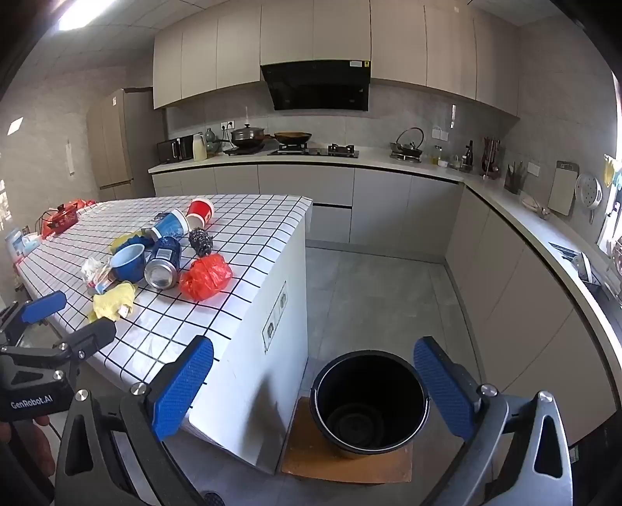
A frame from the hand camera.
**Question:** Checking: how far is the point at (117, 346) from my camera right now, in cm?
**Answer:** 25.1 cm

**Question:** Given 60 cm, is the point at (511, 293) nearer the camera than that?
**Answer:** no

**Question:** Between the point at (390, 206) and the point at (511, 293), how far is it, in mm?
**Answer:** 1080 mm

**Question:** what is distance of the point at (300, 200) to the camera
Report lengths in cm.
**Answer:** 69.7 cm

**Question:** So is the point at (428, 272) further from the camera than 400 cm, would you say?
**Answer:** no

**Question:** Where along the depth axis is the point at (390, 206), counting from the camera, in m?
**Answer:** 1.677 m

